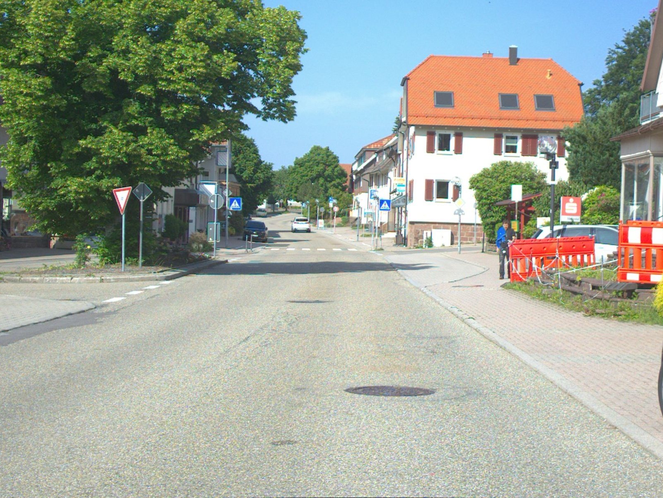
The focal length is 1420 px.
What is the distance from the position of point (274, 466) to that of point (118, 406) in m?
3.22

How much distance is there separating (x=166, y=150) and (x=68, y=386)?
27170mm

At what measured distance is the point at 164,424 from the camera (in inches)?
425

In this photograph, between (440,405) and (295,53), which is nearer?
(440,405)

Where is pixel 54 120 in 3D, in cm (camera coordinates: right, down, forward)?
(-783, -359, 4032)

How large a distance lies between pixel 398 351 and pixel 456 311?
8233 mm

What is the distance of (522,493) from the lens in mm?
8090

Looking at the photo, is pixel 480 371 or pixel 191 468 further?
pixel 480 371

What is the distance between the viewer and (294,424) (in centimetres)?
1080

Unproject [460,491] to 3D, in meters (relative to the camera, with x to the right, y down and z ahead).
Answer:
(0.75, 1.40, 8.23)

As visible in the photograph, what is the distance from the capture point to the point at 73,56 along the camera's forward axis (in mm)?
38426

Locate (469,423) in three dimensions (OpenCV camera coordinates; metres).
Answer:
(1.08, 1.36, 11.12)

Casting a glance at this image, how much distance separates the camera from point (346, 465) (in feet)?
29.7

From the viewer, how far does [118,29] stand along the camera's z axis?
1587 inches

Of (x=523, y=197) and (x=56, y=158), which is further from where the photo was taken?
(x=523, y=197)

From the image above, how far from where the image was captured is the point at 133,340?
18.5 meters

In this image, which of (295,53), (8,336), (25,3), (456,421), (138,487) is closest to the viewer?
(138,487)

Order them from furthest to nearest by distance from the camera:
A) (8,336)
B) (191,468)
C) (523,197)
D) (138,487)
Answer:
1. (523,197)
2. (8,336)
3. (191,468)
4. (138,487)

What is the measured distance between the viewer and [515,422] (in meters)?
10.9

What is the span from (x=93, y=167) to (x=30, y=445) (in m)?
32.1

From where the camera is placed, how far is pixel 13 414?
37.5 feet

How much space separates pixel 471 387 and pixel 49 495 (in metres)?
6.10

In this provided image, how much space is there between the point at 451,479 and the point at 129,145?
3183 cm
